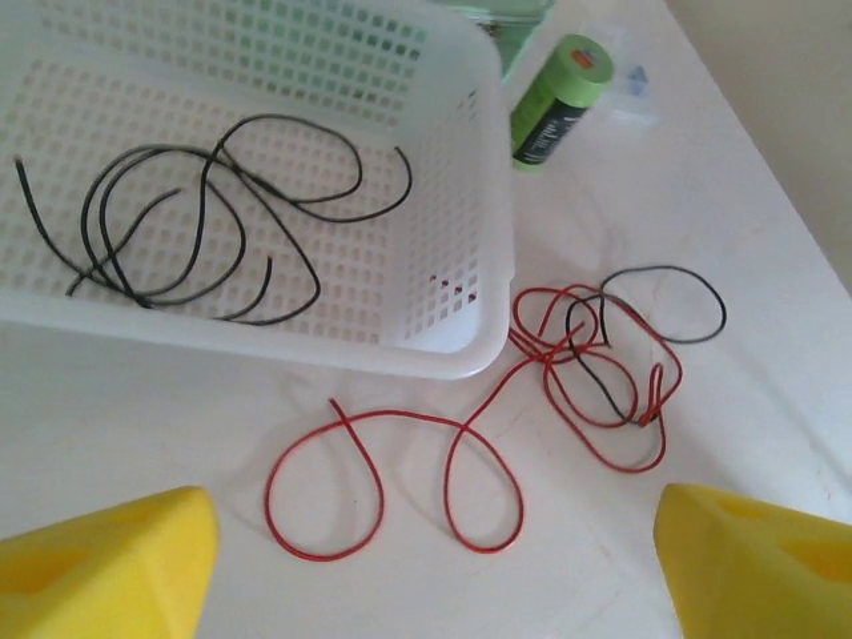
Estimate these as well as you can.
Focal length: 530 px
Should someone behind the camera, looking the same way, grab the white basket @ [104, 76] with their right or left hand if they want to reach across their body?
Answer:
Right.
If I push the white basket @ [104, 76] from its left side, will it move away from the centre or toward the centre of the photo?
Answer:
Toward the centre.
